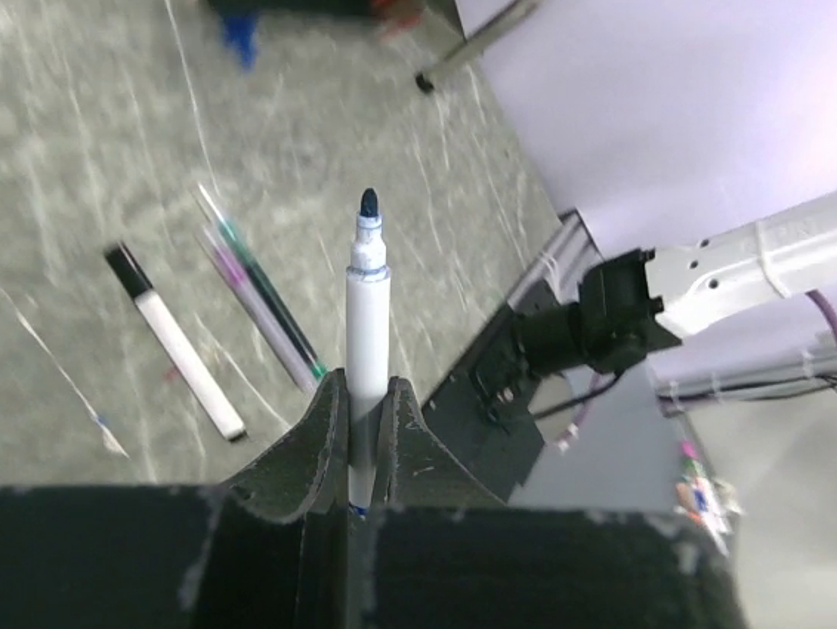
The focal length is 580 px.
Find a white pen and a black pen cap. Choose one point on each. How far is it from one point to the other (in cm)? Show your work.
White pen: pixel (366, 276), depth ≈ 10.9 cm
Black pen cap: pixel (120, 258), depth ≈ 30.0 cm
Offset across the image ≈ 14.1 cm
Depth offset = 30.0 - 10.9 = 19.1 cm
Total distance = √(offset across the image² + depth offset²) = √(14.1² + 19.1²) = 23.7 cm
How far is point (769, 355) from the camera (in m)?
0.736
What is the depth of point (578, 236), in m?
0.769
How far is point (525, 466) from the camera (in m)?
0.520
